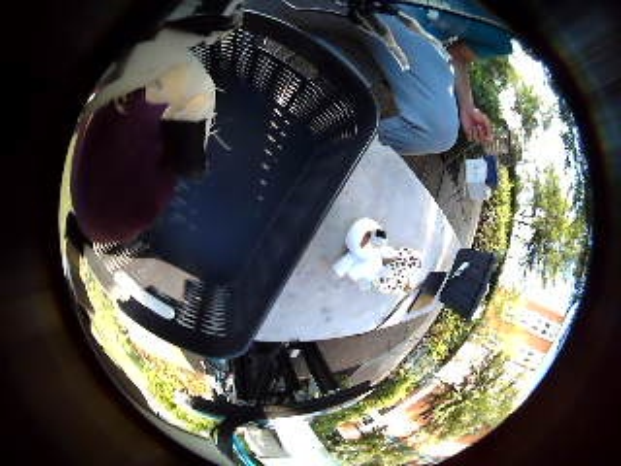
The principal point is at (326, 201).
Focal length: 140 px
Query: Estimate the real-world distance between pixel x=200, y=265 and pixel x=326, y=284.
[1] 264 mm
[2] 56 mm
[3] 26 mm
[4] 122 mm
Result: [1]
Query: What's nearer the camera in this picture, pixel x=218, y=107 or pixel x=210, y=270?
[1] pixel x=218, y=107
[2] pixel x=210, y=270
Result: [1]
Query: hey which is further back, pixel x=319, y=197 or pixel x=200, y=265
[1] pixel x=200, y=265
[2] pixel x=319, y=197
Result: [1]
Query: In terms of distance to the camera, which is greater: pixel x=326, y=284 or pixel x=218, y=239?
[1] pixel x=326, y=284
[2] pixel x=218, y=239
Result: [1]
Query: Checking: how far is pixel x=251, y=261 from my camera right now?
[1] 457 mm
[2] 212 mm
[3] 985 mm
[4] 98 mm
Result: [2]
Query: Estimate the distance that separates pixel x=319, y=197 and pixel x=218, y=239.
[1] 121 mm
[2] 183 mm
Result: [2]
